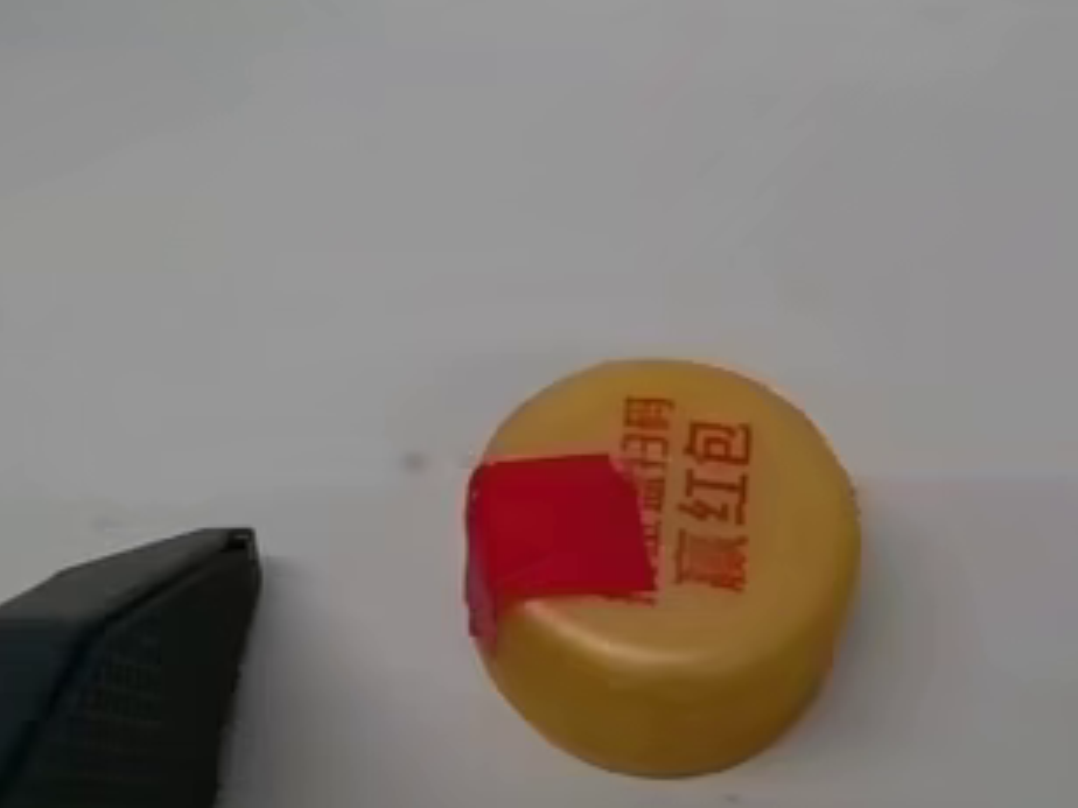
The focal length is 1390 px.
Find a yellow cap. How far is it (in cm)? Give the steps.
Location: (673, 683)
Edge pixels: (669, 361), (676, 773)
Apparent size = √((676 - 669)² + (773 - 361)²) = 412 px
Real size ≈ 3.0 cm
Depth = focal length · real size / apparent size = 1390 · 3.0 / 412 = 10.1 cm
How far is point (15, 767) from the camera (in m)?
0.064
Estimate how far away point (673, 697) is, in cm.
9.3
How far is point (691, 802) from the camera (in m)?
0.102
